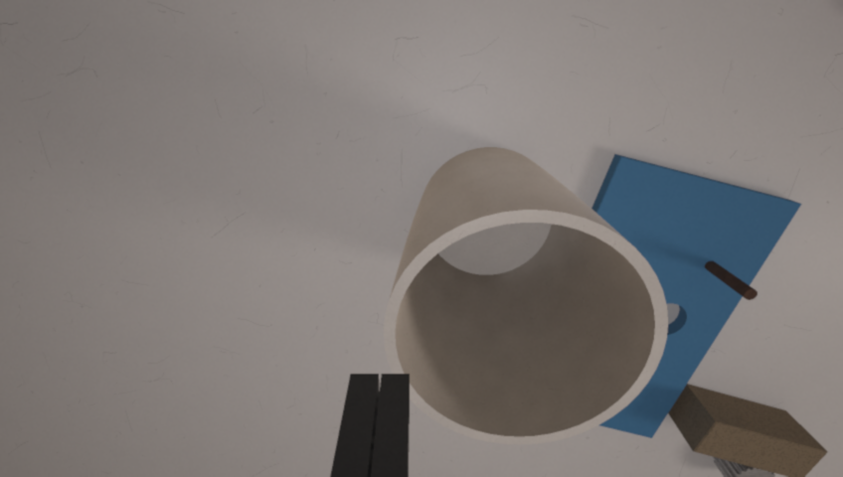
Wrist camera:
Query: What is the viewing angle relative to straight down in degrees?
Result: around 22 deg
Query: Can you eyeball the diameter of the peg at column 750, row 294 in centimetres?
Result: around 0.7 cm
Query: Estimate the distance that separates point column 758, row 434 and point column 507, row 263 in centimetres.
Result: around 20.8 cm
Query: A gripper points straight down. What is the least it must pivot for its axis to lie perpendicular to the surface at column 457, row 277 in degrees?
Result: around 88 deg
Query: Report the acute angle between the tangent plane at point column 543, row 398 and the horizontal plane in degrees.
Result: around 90 deg
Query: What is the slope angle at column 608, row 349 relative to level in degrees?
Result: around 90 deg
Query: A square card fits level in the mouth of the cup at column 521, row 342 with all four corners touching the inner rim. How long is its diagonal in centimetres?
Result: around 8.8 cm
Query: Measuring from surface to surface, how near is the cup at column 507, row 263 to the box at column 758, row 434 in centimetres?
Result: around 16.1 cm
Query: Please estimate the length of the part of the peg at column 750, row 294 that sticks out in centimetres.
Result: around 3.8 cm
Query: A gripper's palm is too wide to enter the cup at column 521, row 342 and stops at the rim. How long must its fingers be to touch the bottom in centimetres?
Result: around 13.3 cm
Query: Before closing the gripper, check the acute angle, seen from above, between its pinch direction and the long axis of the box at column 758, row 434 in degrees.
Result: around 14 deg
